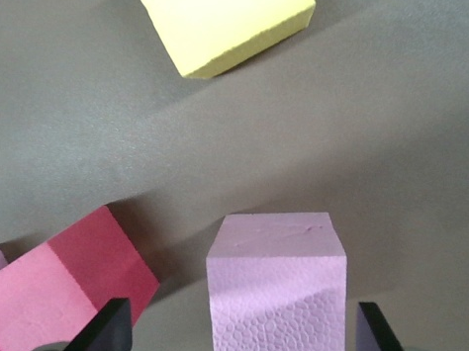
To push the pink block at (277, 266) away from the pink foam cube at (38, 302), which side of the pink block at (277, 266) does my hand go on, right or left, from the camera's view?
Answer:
Left
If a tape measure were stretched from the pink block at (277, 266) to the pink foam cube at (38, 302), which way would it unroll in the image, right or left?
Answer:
Left
